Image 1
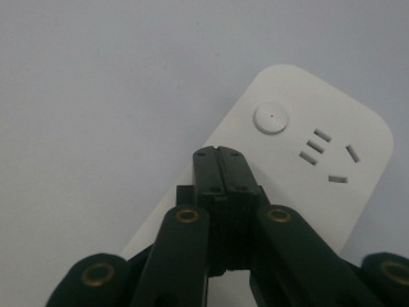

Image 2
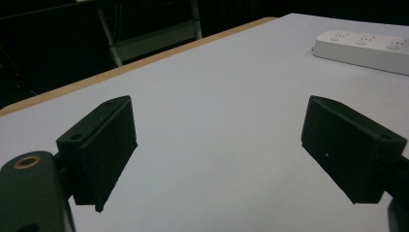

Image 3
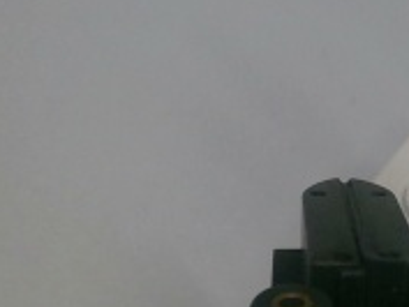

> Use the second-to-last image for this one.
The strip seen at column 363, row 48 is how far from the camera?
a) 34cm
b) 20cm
a
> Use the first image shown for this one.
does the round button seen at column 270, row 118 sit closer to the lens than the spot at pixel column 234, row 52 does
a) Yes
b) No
a
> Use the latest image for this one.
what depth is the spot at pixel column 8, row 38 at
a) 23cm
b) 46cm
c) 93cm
a
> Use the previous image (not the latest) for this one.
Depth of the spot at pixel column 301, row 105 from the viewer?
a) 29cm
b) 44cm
a
